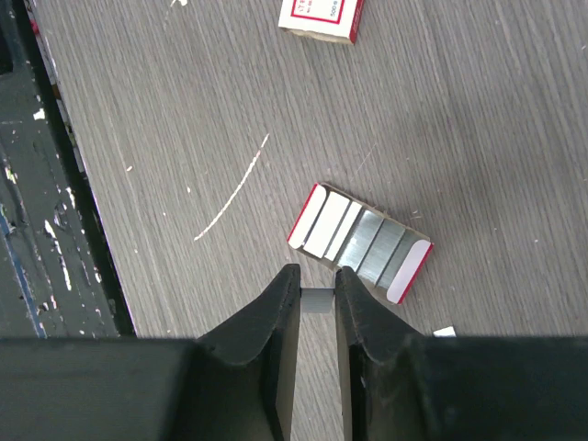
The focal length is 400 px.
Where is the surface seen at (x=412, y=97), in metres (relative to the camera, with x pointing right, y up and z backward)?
(0.063, 0.065, -0.206)

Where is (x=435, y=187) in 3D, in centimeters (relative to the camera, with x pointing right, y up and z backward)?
(7.6, 1.7, -20.8)

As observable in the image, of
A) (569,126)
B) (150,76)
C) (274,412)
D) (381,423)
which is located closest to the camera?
(381,423)

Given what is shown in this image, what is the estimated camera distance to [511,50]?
191 mm

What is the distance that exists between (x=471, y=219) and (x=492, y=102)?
61mm

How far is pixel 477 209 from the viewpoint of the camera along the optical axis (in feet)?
0.665

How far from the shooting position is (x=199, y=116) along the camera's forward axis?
242mm

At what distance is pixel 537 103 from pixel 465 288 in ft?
0.335

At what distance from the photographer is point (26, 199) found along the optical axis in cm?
28.3

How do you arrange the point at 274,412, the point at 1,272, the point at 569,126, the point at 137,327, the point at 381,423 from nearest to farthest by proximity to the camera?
the point at 381,423 → the point at 274,412 → the point at 569,126 → the point at 137,327 → the point at 1,272

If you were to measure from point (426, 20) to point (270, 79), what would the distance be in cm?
8.9

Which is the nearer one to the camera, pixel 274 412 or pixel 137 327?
pixel 274 412

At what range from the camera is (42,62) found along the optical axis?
10.66 inches

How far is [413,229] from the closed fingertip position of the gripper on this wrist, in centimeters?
8.8

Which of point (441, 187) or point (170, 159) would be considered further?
point (170, 159)

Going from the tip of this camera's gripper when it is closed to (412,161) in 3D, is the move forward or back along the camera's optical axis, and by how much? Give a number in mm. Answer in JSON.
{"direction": "forward", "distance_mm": 61}

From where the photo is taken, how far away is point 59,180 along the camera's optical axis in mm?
275

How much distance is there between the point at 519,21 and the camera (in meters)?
0.188

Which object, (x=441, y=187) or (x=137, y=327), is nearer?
(x=441, y=187)

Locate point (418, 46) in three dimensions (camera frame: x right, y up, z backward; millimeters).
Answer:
(65, 91, -203)

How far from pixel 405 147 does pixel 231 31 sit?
11.9 cm

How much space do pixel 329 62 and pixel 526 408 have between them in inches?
8.41

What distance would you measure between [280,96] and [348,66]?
1.63 inches

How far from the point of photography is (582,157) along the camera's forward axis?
7.33 inches

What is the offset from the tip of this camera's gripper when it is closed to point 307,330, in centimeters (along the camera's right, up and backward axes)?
(0.0, -4.6, -8.7)

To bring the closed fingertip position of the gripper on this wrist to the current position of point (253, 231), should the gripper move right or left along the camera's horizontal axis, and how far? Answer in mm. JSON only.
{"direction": "left", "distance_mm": 32}

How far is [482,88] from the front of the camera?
7.72 inches
